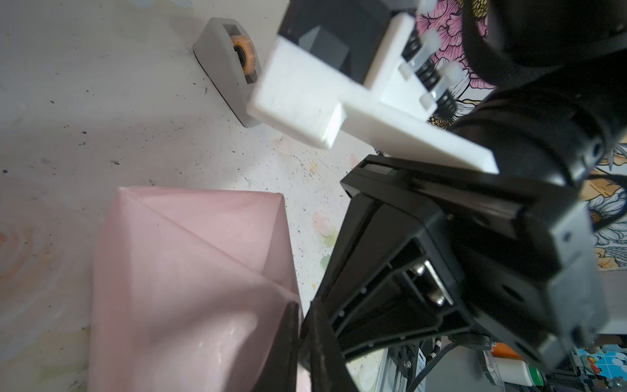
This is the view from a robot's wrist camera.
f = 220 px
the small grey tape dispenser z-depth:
11 inches
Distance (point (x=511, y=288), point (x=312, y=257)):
10 inches
